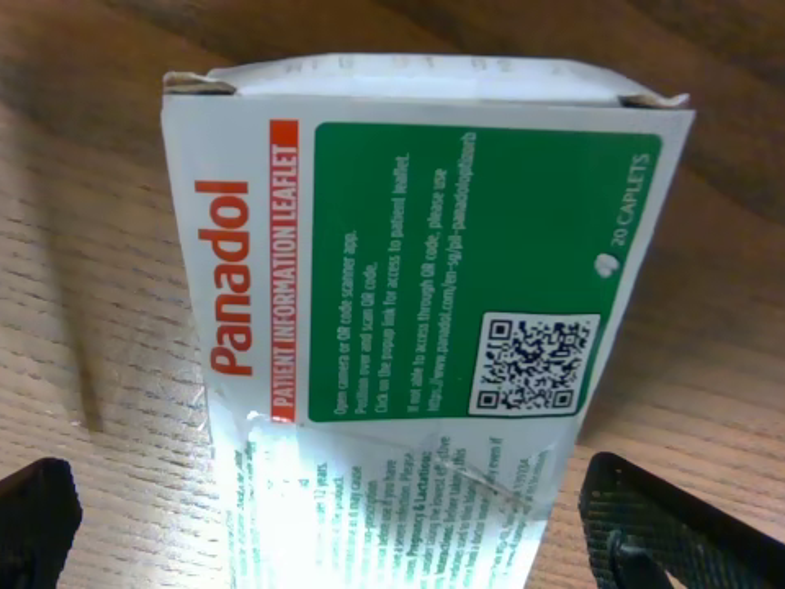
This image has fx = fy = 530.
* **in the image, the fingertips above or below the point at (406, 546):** above
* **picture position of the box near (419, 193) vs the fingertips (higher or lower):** higher
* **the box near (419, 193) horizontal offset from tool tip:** 1.1 centimeters right
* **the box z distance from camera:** 5.4 centimeters
